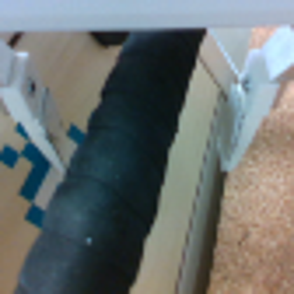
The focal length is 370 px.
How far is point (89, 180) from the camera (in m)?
0.110
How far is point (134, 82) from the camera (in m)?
0.130
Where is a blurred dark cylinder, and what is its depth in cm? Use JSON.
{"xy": [113, 194], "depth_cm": 10.8}
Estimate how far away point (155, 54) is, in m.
0.137
